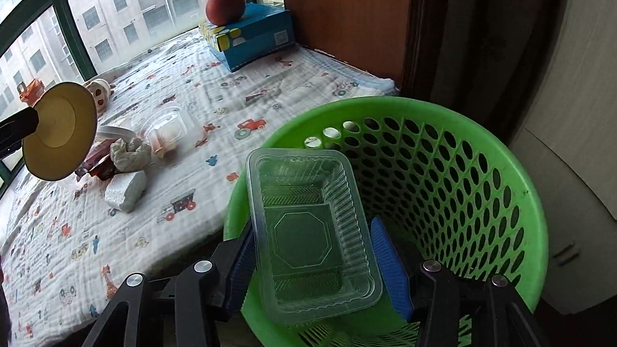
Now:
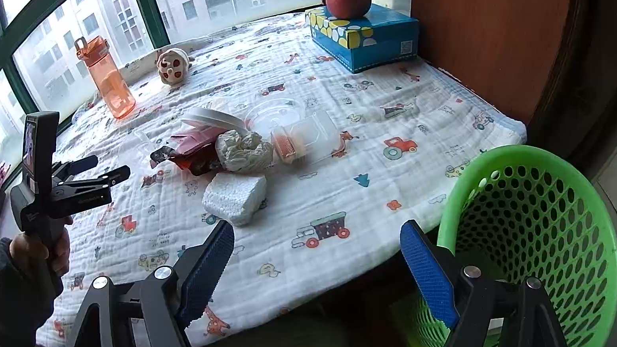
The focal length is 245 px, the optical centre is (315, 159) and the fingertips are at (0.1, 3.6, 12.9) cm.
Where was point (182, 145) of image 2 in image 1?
[92, 158]
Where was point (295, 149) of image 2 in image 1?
[162, 145]
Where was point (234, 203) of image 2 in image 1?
[120, 193]
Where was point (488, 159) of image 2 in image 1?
[308, 117]
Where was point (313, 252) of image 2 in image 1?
[169, 224]
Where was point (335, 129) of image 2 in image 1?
[201, 124]
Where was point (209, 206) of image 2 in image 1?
[108, 201]
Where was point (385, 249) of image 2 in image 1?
[221, 215]
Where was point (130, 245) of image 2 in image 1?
[67, 245]
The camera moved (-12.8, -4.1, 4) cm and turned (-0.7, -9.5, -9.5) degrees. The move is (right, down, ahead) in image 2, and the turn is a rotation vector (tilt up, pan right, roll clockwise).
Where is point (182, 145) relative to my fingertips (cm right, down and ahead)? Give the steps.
In image 1: (92, 158)
Lens distortion: too large to triangulate
Estimated depth ≈ 24.4 cm
Right of the camera ≈ -14.8 cm
Down from the camera ≈ -1.5 cm
From the fingertips = (right, down, depth) - fingertips = (-14.8, -1.5, 24.4) - (0.1, 3.6, 12.9) = (-14.9, -5.1, 11.5) cm
Would closing now pinch that exact spot? no
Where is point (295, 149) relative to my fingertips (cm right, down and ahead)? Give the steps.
In image 1: (162, 145)
Lens distortion: too large to triangulate
Estimated depth ≈ 27.5 cm
Right of the camera = (x - centre x) × depth / focal length = (295 - 315) × 27.5 / 245 = -2.2 cm
Down from the camera = (y - centre y) × depth / focal length = (149 - 159) × 27.5 / 245 = -1.1 cm
From the fingertips = (right, down, depth) - fingertips = (-2.2, -1.1, 27.5) - (0.1, 3.6, 12.9) = (-2.3, -4.7, 14.6) cm
Would closing now pinch that exact spot? no
